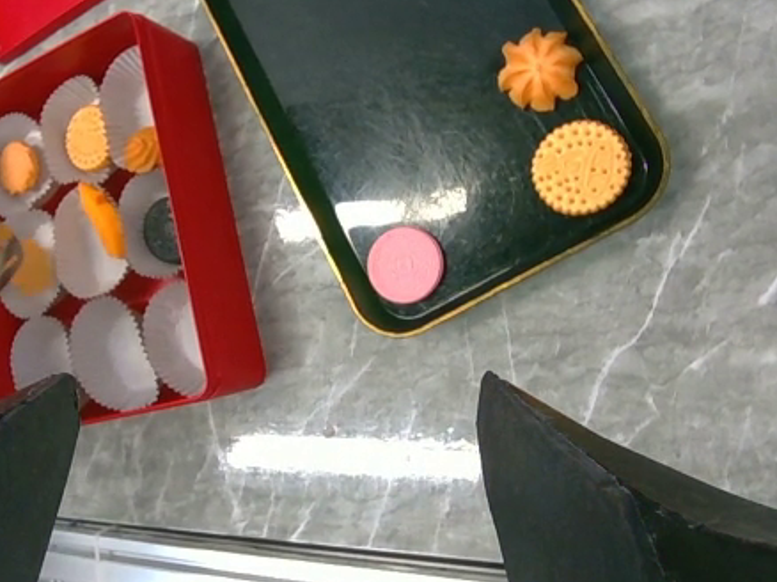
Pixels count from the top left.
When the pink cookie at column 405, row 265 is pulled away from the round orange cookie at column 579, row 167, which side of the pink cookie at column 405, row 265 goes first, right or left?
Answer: left
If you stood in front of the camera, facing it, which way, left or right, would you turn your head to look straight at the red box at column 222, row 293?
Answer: right
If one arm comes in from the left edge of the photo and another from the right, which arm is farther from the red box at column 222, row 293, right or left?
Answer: right
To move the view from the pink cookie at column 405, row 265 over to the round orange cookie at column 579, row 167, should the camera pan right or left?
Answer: right
